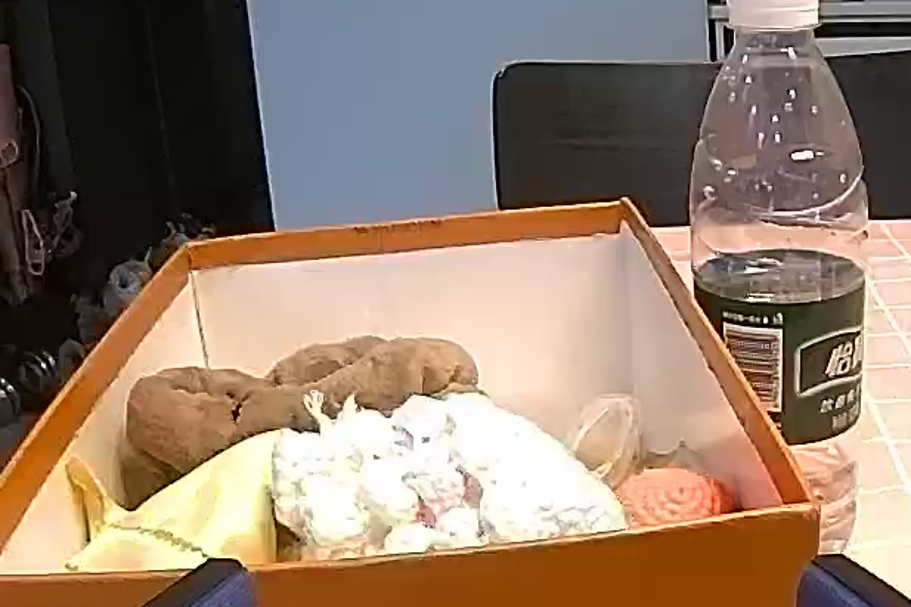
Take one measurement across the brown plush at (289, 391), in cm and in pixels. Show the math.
Actual size ≈ 12.2 cm
Endpoints: (125, 435), (459, 346)
Apparent size = √((459 - 125)² + (435 - 346)²) = 346 px
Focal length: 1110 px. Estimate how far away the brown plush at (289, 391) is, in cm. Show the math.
Distance from the camera = focal length · actual size / apparent size = 1110 · 12.2 / 346 = 39.1 cm
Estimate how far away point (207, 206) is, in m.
3.75
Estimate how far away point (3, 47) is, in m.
2.77
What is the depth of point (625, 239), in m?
0.50
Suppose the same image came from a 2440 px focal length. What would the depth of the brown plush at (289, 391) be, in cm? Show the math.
Distance from the camera = focal length · actual size / apparent size = 2440 · 12.2 / 346 = 86.0 cm
